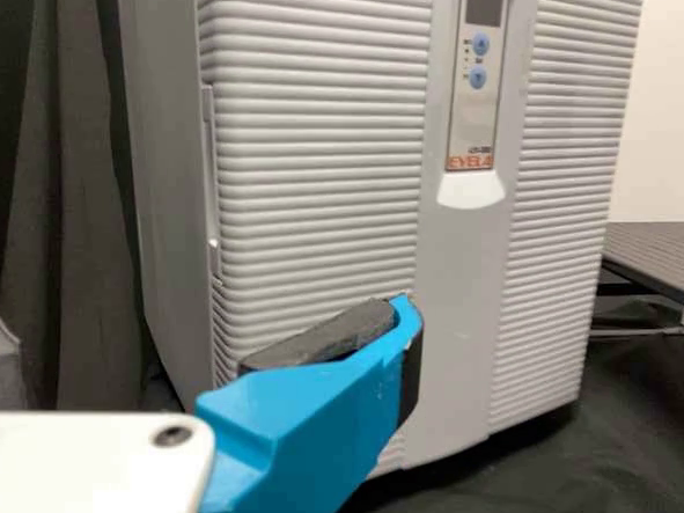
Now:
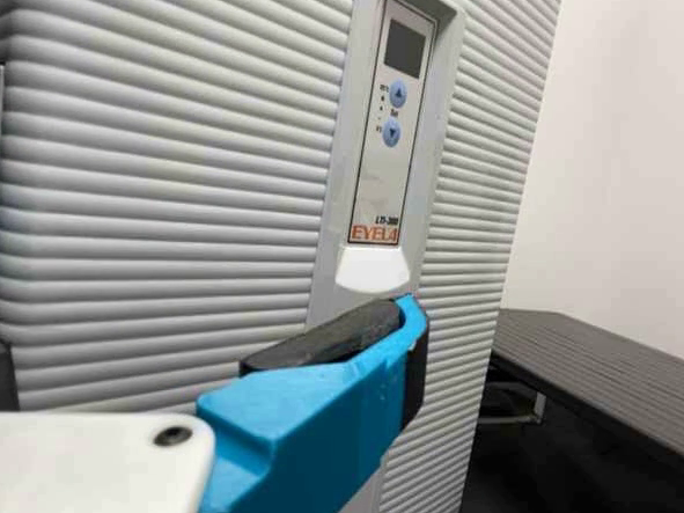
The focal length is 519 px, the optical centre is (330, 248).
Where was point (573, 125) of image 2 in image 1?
out of view
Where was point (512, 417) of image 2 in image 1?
[654, 329]
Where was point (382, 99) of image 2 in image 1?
[466, 51]
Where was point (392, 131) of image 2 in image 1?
[478, 75]
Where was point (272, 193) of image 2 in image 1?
[382, 141]
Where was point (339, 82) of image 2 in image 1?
[427, 48]
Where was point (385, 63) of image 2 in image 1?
[467, 21]
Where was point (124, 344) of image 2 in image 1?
[294, 251]
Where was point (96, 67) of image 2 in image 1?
[261, 77]
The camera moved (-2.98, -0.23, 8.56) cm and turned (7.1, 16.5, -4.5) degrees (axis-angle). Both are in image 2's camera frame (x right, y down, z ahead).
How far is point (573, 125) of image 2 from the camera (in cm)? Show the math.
Match in image 1: out of view, so can't triangulate
Depth ≈ 77.5 cm
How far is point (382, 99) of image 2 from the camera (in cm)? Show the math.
Match in image 1: (466, 51)
Lens distortion: small
Without the rotation = (466, 51) rotated by (-7.1, -16.5, 4.5) degrees = (323, 132)
Disparity in x = 323 - 382 = -59 px
Pixels from centre = 323 - 330 = -7 px
Depth = (focal length * move right - pixels from centre * move ahead) / disparity = (519 * (-2.98) - (-7) * 8.56) / (-59) = (-1546.62 - (-59.92)) / (-59) = -1486.7 / (-59) = 25.2 cm
